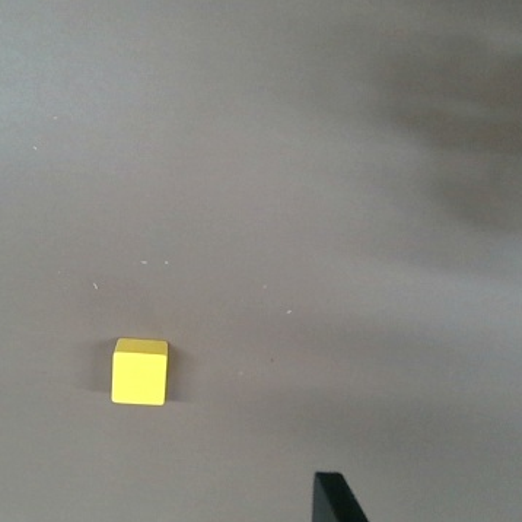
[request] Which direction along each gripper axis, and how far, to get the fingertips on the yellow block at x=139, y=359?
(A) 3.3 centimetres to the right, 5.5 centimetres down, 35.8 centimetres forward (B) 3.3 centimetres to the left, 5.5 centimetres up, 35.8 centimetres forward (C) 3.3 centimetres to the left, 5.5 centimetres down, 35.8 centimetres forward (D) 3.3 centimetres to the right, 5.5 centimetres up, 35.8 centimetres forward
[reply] (C) 3.3 centimetres to the left, 5.5 centimetres down, 35.8 centimetres forward
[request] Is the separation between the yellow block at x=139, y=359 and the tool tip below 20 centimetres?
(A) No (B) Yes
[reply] (A) No
